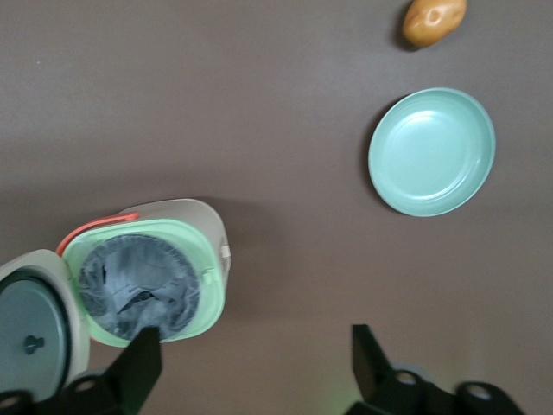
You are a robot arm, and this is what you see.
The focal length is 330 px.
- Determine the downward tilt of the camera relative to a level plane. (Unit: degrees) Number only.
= 76
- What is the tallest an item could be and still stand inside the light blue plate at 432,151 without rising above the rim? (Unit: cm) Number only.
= 1.6
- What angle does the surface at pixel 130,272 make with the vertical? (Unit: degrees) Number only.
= 82
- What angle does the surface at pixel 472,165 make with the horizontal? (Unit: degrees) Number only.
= 23
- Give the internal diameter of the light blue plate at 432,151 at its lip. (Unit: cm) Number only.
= 18.7
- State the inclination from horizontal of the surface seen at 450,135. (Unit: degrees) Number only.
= 2
